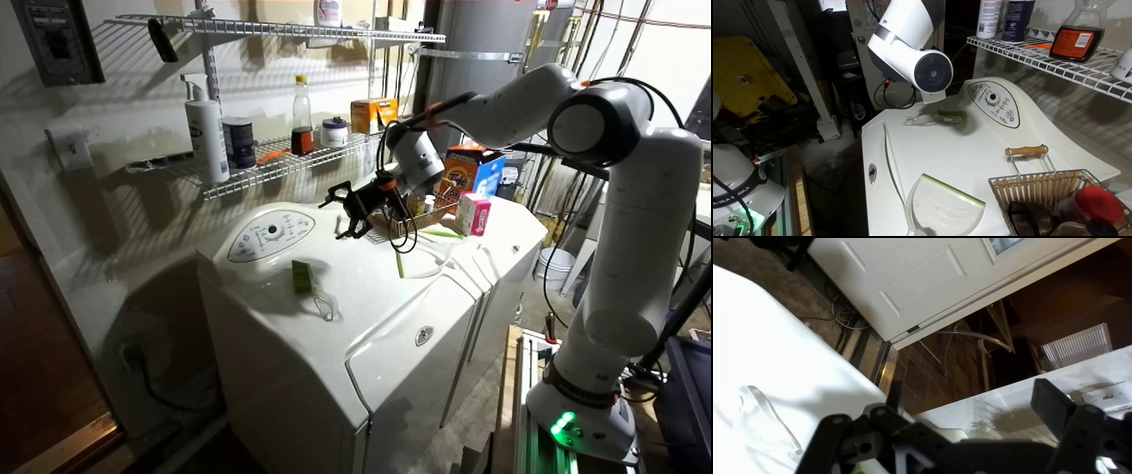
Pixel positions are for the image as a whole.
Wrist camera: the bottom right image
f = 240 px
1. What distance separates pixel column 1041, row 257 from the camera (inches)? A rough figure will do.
53 inches
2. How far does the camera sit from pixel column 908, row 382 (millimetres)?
2082 millimetres
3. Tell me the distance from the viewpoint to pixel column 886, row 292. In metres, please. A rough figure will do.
1.60 metres
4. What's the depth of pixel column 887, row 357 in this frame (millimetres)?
1924 millimetres
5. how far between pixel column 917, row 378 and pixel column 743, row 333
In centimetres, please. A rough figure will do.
193 centimetres
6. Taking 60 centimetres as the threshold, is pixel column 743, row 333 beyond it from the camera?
nope
